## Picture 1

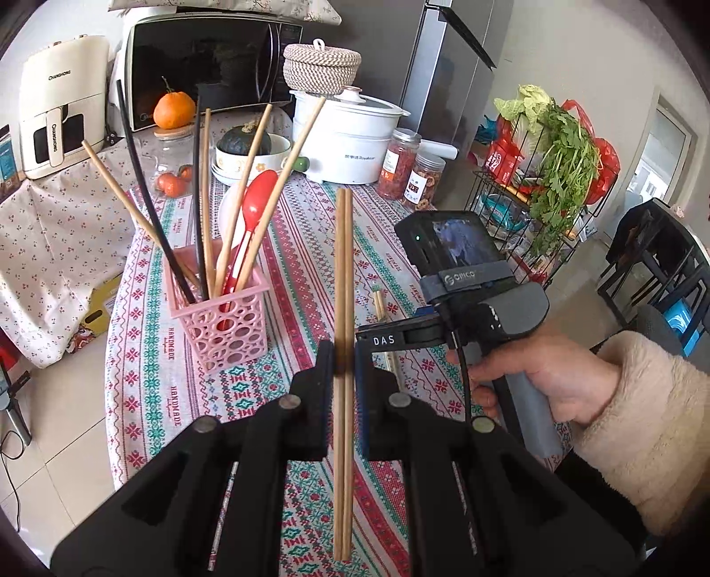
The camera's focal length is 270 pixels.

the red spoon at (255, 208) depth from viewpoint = 19.6 cm
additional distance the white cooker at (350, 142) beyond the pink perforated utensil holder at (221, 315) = 27.3 cm
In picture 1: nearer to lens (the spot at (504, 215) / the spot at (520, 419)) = The spot at (520, 419)
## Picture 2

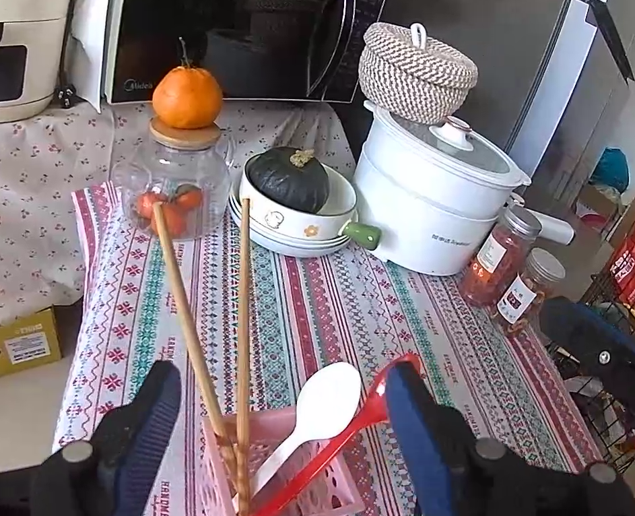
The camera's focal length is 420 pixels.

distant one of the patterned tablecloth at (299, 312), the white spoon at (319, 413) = The patterned tablecloth
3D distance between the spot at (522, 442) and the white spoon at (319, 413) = 30.2 cm
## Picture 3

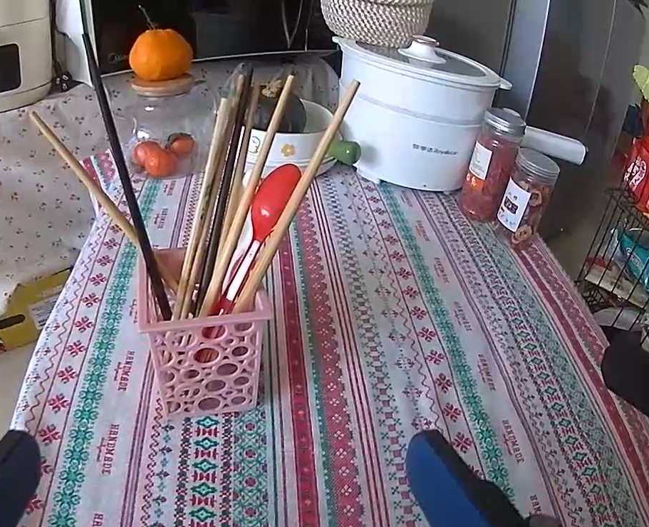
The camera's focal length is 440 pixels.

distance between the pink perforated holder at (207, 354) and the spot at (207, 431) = 6.8 cm
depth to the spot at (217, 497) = 24.2 cm
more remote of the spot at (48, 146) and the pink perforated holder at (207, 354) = The spot at (48, 146)
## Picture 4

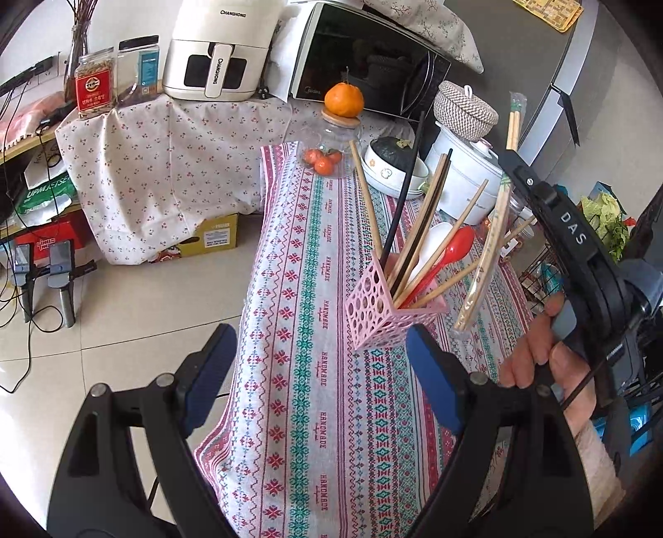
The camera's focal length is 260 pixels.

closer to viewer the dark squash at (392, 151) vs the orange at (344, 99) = The orange
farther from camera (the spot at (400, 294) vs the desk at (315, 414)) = The spot at (400, 294)
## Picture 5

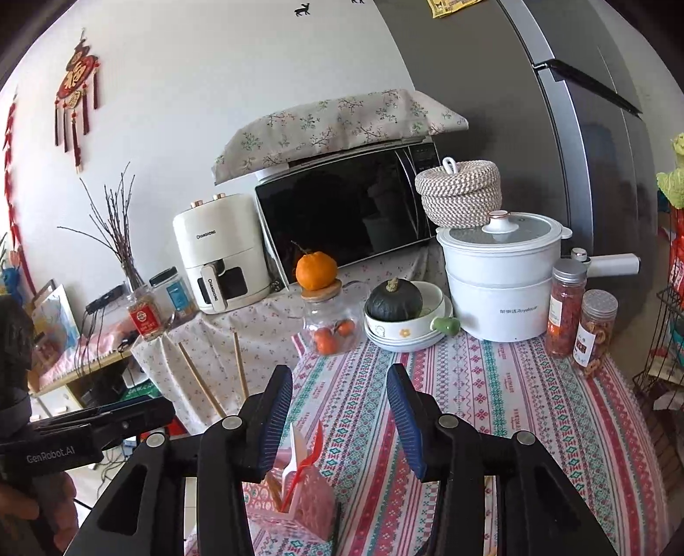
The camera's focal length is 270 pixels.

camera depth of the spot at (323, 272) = 49.4 cm
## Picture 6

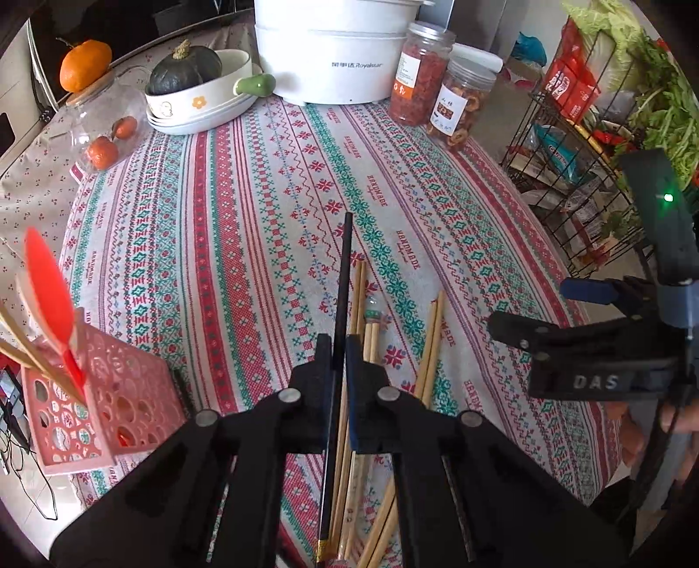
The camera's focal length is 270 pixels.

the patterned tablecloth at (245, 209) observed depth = 23.2 cm
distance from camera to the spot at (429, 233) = 23.5 cm
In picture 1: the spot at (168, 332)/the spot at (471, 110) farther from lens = The spot at (471, 110)
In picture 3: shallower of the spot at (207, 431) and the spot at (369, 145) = The spot at (207, 431)
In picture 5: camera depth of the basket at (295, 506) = 15.3 cm
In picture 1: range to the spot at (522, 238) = 51.6 cm
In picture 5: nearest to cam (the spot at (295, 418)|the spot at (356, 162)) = The spot at (295, 418)
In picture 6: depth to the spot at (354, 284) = 20.6 cm
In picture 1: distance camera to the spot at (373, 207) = 50.6 cm
